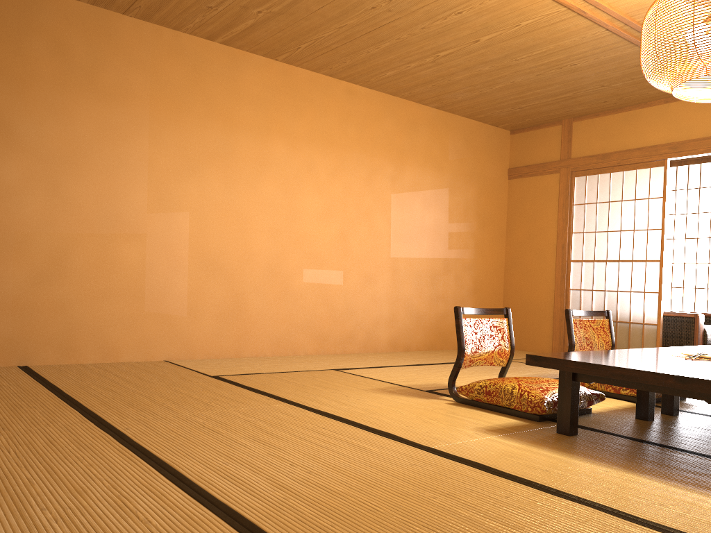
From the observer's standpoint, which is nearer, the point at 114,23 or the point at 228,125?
the point at 114,23

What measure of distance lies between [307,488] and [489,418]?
143 centimetres

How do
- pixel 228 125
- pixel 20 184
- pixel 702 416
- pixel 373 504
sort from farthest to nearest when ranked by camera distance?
pixel 228 125 > pixel 20 184 > pixel 702 416 > pixel 373 504

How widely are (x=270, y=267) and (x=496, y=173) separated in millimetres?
3099

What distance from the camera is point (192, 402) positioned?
3125 mm

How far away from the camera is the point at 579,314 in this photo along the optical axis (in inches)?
170

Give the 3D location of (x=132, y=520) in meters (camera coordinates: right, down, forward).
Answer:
(-0.58, 0.63, 1.60)

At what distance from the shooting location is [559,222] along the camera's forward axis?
651 centimetres

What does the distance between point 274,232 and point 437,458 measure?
10.6 feet

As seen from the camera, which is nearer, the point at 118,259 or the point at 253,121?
the point at 118,259

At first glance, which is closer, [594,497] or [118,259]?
[594,497]

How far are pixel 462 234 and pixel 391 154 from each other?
4.13 ft

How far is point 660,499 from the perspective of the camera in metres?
1.96

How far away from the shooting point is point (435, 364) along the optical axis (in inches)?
207

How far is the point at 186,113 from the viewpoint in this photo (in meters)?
4.72

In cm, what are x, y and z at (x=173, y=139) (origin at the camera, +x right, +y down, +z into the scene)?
(-138, -105, 466)

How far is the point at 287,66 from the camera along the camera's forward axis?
17.2 ft

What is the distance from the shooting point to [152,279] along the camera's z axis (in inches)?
181

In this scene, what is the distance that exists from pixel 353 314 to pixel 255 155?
170 cm

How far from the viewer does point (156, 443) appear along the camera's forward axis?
234 cm

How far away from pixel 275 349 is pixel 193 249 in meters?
1.11

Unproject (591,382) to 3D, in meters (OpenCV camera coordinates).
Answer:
(1.05, 0.46, 2.74)

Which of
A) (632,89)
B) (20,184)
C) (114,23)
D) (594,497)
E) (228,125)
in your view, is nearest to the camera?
(594,497)
